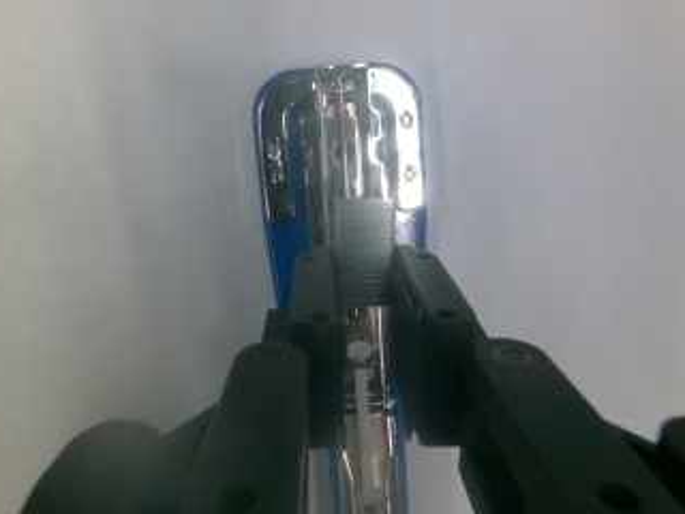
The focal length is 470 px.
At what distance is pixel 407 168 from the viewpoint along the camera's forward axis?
15.4 centimetres

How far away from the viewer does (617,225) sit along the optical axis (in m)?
0.177

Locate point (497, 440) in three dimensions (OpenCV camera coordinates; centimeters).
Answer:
(2.0, 2.4, 6.2)

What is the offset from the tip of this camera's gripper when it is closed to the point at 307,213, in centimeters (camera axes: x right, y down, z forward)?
(-1.5, -2.1, 4.0)

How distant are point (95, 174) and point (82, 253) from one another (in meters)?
0.030

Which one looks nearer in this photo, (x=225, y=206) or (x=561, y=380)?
(x=561, y=380)

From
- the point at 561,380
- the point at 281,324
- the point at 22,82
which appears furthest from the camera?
the point at 22,82

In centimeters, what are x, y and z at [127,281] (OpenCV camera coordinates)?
(-8.1, 0.9, 17.1)

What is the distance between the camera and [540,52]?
0.165 m

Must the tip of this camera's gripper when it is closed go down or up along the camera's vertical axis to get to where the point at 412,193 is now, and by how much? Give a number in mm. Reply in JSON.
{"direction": "up", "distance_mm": 27}

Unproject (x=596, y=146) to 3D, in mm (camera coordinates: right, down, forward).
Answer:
(91, -40, 172)

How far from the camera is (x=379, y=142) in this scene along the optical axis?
15.0cm

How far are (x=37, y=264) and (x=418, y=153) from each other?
0.145 metres

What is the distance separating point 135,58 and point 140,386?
122mm

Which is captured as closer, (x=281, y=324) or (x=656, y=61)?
(x=281, y=324)

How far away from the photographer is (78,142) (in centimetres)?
16.2

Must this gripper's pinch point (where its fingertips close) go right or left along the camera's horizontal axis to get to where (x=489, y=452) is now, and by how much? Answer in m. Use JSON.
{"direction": "right", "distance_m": 0.017}

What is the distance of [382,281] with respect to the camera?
109mm

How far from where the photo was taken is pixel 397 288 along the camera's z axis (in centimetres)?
9.6

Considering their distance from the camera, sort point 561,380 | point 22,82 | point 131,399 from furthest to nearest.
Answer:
point 131,399
point 22,82
point 561,380

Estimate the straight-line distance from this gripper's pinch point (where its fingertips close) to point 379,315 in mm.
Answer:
23

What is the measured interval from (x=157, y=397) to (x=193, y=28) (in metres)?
0.137

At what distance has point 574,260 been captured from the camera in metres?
0.178

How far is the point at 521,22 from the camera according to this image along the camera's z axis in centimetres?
16.3

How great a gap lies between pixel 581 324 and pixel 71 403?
201 millimetres

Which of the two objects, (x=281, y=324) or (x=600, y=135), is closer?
(x=281, y=324)

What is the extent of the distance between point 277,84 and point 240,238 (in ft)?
0.184
